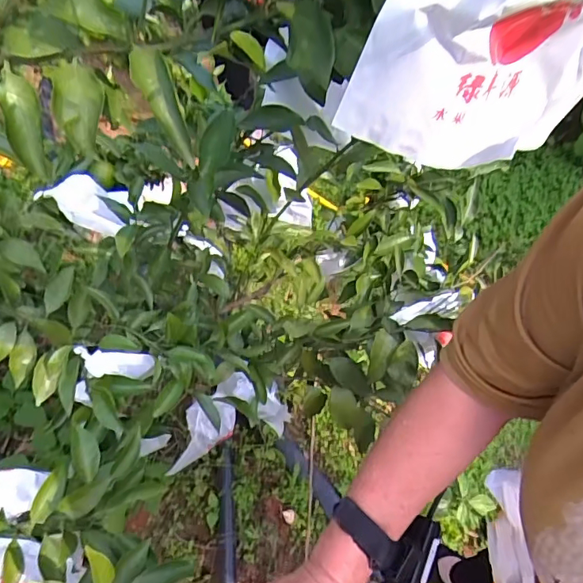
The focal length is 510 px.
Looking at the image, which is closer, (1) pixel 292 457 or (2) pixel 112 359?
(2) pixel 112 359

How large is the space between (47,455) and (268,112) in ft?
3.264

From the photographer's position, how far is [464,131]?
0.311m

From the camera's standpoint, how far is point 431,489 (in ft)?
1.387

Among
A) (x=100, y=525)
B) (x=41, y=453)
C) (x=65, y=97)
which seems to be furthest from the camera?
(x=41, y=453)

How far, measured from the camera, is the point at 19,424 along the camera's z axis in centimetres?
128.6

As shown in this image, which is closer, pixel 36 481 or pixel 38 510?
pixel 38 510

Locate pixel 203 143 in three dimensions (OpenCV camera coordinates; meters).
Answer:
(-0.094, -0.159, 0.545)

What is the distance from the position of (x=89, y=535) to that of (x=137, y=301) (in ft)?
1.047

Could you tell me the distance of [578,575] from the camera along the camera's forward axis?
26.9 cm

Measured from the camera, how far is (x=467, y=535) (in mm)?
1176

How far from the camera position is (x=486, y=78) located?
0.941 feet

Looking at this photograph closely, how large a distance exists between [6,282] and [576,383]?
696mm

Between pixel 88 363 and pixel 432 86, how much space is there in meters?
0.602

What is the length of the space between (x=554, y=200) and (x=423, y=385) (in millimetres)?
1540

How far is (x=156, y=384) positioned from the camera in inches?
27.87

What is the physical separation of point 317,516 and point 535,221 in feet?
3.840

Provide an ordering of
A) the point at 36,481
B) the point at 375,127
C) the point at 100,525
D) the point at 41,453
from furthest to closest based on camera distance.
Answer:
the point at 41,453 > the point at 36,481 > the point at 100,525 > the point at 375,127

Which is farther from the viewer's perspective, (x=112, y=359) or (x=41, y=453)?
(x=41, y=453)

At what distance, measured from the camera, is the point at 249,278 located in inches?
33.87

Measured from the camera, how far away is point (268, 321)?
2.493 feet

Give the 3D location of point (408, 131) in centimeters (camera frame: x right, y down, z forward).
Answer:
(7.1, -9.8, 30.9)

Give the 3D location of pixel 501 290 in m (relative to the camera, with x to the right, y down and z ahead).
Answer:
(0.161, -0.001, 0.389)
